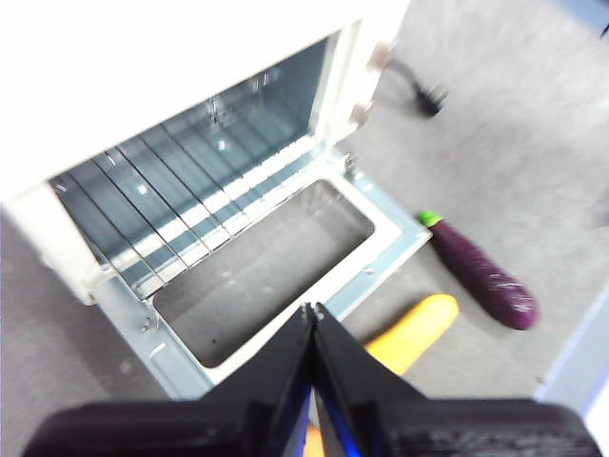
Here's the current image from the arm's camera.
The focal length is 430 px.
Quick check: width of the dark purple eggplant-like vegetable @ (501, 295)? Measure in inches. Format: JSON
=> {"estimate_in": 1.5}
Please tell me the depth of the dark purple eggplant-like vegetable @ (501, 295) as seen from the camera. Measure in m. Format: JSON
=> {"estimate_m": 0.447}
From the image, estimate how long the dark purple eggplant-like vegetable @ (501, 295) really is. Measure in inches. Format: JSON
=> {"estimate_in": 6.5}
